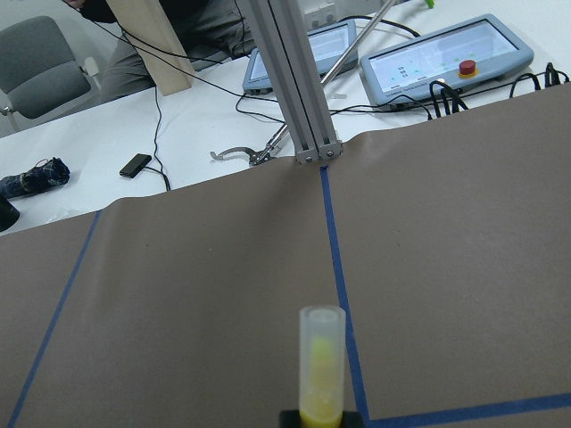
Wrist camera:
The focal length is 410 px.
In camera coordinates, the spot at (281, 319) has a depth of 18 inches.
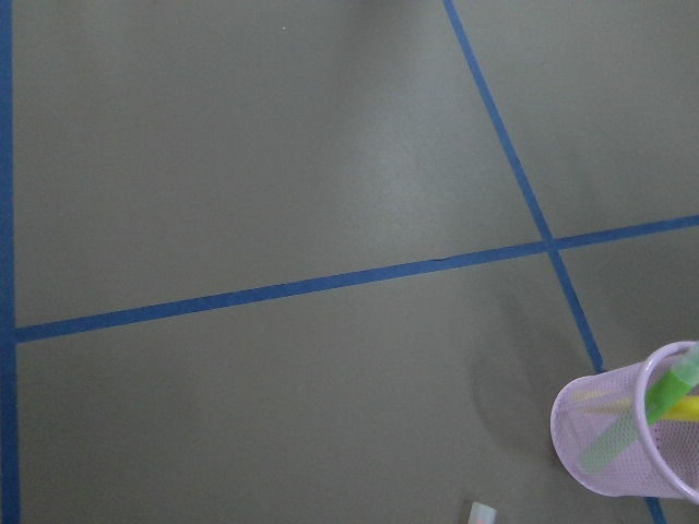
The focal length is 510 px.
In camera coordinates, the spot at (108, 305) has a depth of 14 inches.
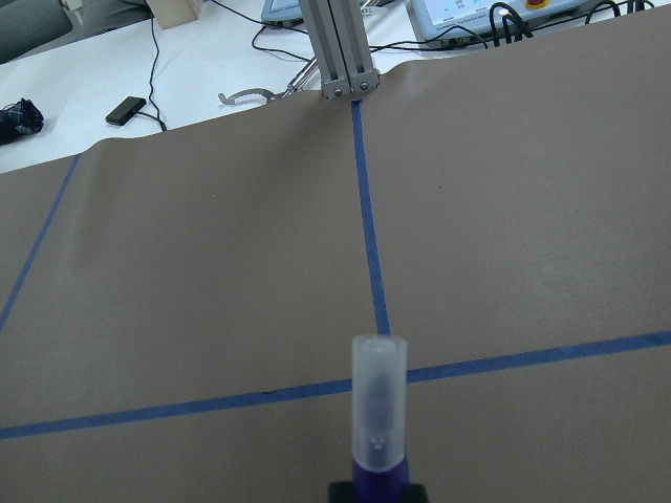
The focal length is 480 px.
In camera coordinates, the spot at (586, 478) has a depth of 11 inches.
